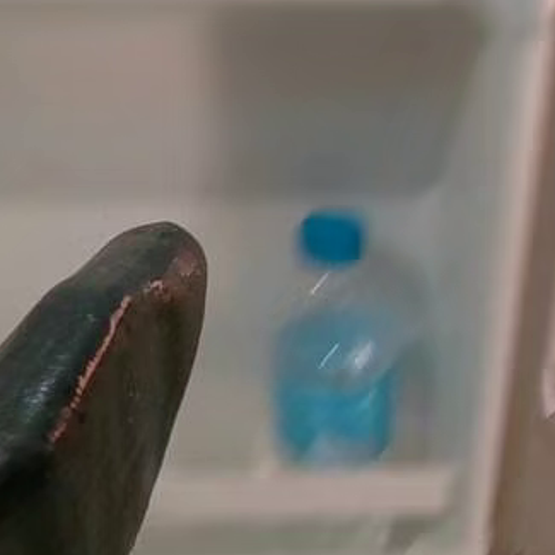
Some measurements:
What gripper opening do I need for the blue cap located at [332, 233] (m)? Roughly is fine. Approximately 0.03m.
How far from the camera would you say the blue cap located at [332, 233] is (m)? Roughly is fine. 0.30m, roughly.
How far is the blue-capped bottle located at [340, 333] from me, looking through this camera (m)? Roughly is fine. The camera is 0.32m from the blue-capped bottle located at [340, 333].
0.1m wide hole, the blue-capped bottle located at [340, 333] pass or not Yes
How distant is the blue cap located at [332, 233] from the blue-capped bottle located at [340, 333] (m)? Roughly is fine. 0.05m or so.
